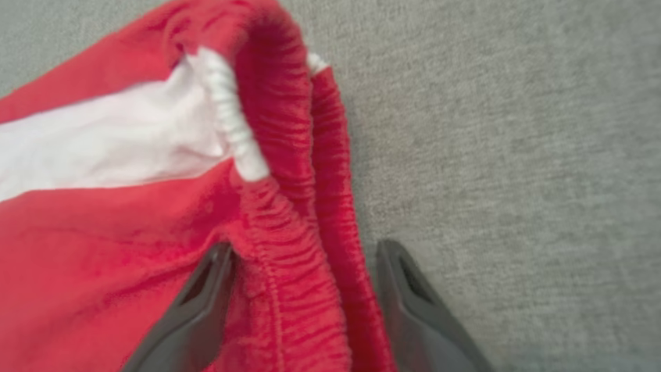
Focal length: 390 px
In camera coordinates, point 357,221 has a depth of 104 mm.
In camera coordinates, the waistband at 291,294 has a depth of 93 mm.
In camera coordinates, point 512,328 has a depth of 86 mm.
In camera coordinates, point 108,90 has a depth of 116 mm.
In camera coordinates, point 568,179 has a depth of 91 mm.
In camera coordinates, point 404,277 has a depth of 89 mm.
